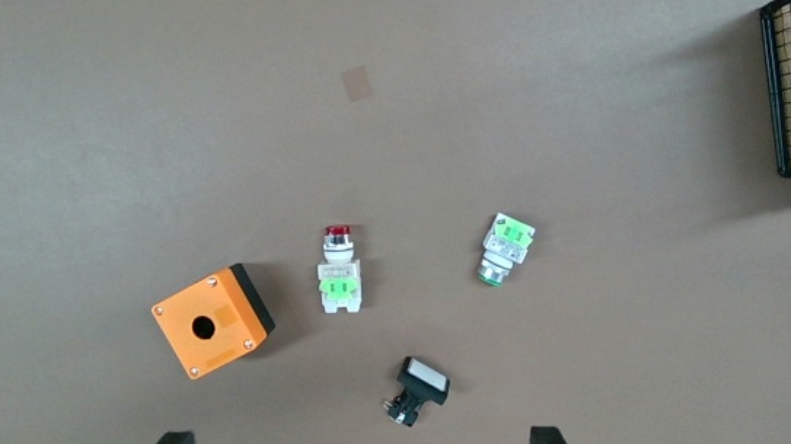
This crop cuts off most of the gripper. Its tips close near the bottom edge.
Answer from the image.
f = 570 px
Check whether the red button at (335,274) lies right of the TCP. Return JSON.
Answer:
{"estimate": false}
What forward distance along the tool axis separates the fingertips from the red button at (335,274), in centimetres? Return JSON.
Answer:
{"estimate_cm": 36.5}
